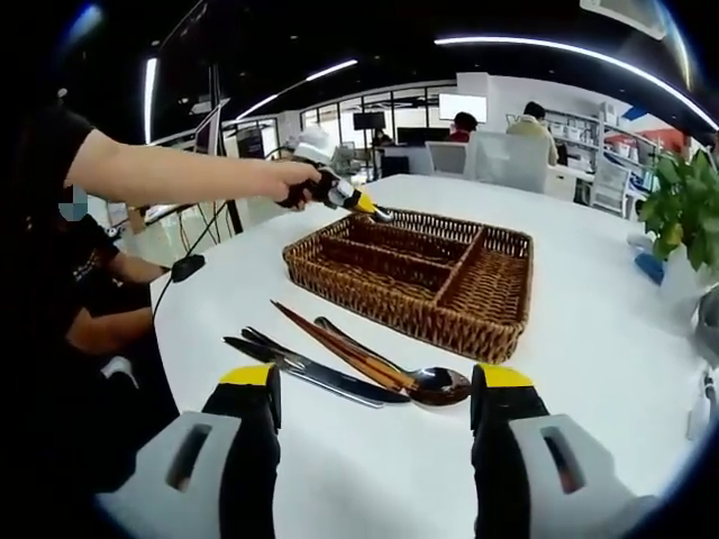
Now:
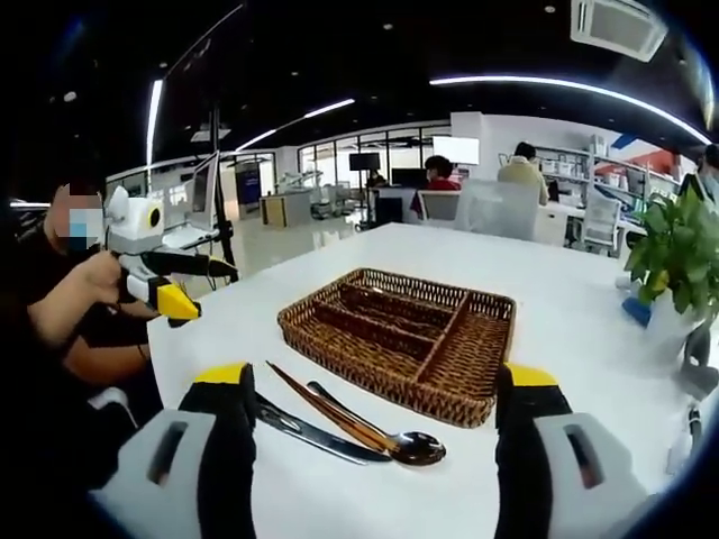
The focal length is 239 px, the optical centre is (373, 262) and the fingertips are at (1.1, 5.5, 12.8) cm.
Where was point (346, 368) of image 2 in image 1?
[357, 299]
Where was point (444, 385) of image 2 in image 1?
[463, 317]
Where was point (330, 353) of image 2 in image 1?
[339, 281]
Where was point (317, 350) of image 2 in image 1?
[325, 283]
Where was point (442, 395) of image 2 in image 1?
[465, 321]
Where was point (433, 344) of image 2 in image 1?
[450, 270]
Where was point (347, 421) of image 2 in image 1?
[359, 357]
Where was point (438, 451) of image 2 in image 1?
[463, 387]
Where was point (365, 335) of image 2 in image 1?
[377, 268]
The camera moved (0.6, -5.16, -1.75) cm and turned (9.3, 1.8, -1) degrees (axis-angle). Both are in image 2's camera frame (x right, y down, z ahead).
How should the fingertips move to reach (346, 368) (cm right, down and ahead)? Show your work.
In image 1: (357, 299)
Lens distortion: too large to triangulate
Depth: about 29.5 cm
Right of the camera: about -3.6 cm
Down from the camera: about 14.2 cm
Offset = (right, down, depth) - fingertips = (-3.6, 14.2, 29.5) - (1.1, 5.5, 12.8) = (-4.7, 8.7, 16.7) cm
Is that point where the fingertips would close? no
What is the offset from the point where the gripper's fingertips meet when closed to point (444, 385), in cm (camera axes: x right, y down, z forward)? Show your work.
In image 1: (463, 317)
Lens distortion: too large to triangulate
Depth: about 27.5 cm
Right of the camera: about 9.4 cm
Down from the camera: about 16.3 cm
Offset = (right, down, depth) - fingertips = (9.4, 16.3, 27.5) - (1.1, 5.5, 12.8) = (8.3, 10.8, 14.7) cm
Is that point where the fingertips would close? no
